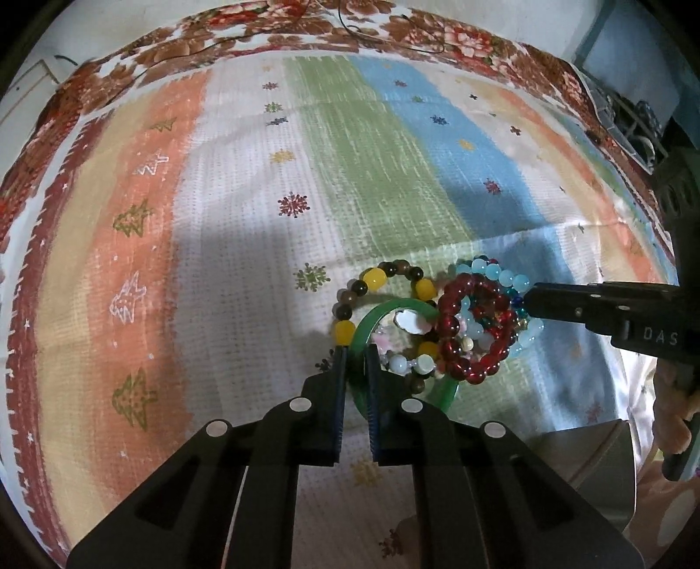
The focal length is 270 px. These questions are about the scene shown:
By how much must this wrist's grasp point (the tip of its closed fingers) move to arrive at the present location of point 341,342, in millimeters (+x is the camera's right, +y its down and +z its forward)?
(-7, -5, 16)

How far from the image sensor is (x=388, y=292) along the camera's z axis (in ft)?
0.552

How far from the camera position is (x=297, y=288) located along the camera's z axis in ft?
0.522

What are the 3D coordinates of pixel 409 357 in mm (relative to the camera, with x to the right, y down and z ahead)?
(32, 40, 151)

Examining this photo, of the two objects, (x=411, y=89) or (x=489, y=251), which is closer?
(x=489, y=251)

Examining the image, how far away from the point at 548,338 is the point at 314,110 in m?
0.317

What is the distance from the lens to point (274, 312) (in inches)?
5.93

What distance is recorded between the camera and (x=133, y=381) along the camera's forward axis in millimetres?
116

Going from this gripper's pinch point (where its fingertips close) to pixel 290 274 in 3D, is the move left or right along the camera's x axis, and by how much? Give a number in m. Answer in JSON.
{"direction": "left", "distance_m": 0.039}

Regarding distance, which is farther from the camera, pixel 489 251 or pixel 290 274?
pixel 489 251

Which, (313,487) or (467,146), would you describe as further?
(467,146)

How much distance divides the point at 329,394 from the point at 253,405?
0.065 m

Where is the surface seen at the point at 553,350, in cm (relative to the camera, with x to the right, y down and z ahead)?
(16.0, 4.9, 16.9)

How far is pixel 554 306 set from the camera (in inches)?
5.04

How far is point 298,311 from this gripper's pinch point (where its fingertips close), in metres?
0.045

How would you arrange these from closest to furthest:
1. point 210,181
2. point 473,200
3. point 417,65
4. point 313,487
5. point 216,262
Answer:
point 313,487 → point 216,262 → point 210,181 → point 473,200 → point 417,65

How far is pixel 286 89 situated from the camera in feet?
0.863

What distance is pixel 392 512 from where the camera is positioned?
11.2 cm

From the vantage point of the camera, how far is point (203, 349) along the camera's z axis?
0.439 ft

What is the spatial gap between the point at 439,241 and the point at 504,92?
1.764 ft

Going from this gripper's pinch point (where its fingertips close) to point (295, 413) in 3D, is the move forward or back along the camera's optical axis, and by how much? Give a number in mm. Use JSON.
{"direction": "back", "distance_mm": 56}

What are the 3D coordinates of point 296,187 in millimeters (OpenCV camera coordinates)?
(-44, -78, 192)

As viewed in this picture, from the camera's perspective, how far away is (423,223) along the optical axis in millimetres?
196

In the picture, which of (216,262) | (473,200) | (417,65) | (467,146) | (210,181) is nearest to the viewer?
(216,262)

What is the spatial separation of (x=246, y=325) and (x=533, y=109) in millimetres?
704

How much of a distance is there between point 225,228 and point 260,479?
161 mm

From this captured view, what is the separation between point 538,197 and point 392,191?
0.185 meters
